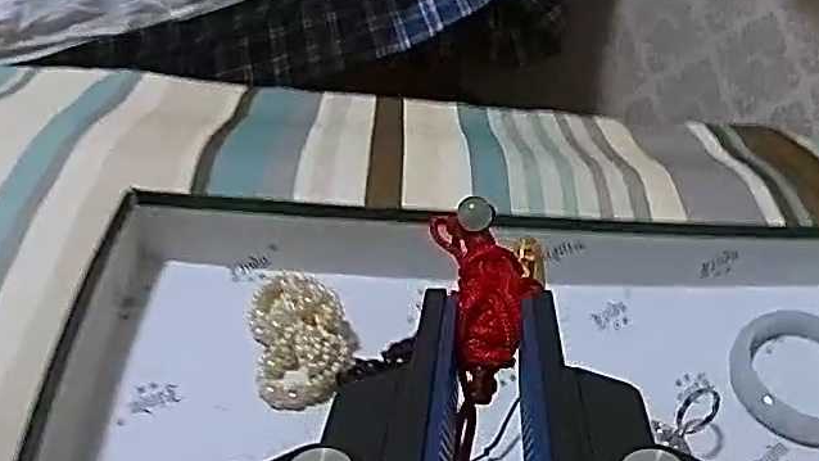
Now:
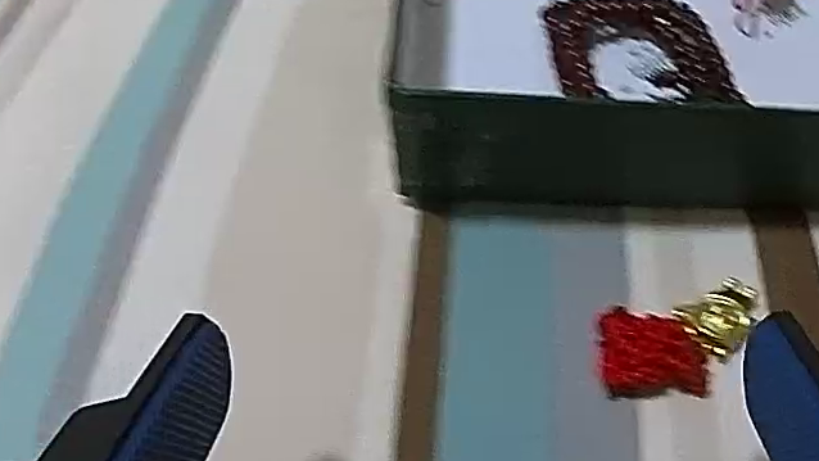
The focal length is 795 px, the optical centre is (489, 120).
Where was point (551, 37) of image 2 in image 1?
out of view
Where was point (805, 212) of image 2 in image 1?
out of view
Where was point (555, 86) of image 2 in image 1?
out of view
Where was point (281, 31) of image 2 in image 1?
out of view
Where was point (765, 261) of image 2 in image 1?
out of view
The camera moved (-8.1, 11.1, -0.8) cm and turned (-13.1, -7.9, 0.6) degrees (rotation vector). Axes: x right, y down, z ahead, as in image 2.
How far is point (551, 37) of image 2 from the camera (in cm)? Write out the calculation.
Same point in image 1: out of view, so can't triangulate
Estimated depth ~ 22.6 cm
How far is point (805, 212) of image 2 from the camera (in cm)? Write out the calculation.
Same point in image 1: out of view, so can't triangulate
Estimated depth ~ 19.2 cm
